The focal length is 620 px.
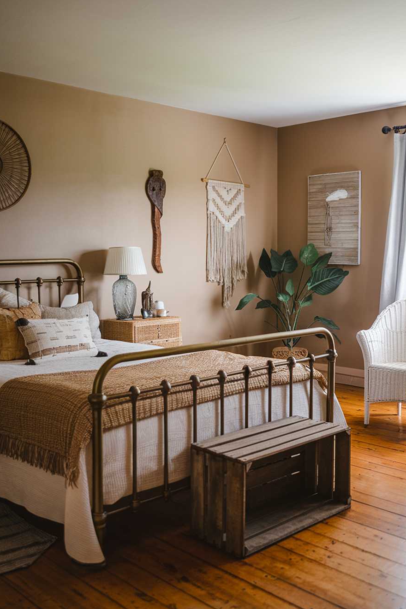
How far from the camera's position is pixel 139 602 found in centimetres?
226

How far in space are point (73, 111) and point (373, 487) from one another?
3458 mm

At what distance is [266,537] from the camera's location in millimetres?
2732

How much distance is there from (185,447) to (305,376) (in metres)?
0.90

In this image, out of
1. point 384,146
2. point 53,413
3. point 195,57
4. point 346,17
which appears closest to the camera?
point 53,413

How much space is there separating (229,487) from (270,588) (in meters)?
0.41

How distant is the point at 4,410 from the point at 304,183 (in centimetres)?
432

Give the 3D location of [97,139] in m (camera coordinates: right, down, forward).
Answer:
(-0.85, -1.33, 4.95)

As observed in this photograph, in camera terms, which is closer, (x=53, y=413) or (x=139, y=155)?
(x=53, y=413)

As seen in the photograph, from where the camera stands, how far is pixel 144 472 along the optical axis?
270 cm

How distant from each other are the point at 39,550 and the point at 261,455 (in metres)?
1.03

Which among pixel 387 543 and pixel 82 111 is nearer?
pixel 387 543

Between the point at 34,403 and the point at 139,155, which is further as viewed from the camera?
the point at 139,155

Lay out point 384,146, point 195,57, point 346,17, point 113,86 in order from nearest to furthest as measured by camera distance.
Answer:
point 346,17 < point 195,57 < point 113,86 < point 384,146

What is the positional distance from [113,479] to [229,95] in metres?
3.55

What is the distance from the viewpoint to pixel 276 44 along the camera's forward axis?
3.81 m

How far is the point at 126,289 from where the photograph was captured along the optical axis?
487 centimetres

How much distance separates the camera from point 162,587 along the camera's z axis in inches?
93.2

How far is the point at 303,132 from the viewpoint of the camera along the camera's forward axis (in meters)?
6.30

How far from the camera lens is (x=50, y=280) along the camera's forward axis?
463 centimetres

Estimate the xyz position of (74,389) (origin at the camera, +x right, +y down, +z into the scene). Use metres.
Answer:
(-0.57, 0.38, 2.74)

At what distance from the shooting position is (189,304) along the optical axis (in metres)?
5.76

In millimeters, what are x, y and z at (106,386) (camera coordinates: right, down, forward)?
(-434, 370, 2781)
